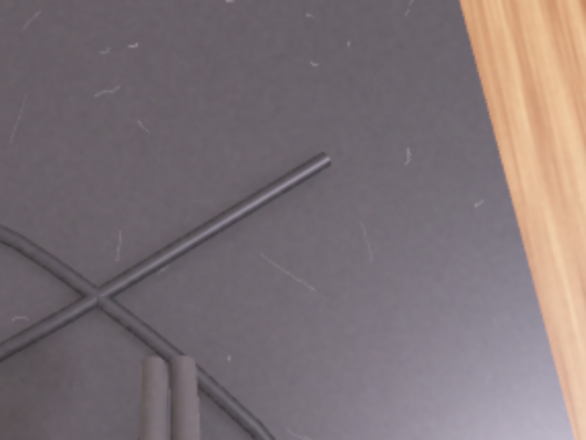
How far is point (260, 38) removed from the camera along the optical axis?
255 mm

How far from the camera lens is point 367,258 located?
24.2cm

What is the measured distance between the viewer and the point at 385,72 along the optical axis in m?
0.26

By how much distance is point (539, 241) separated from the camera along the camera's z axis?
249 millimetres

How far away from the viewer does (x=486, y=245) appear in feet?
0.81

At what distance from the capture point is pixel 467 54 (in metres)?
0.26

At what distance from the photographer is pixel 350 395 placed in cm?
23.2

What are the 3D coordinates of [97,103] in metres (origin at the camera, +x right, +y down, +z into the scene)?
(-0.055, -0.032, 0.244)

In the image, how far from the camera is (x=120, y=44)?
0.819 feet

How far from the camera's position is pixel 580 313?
24.5cm
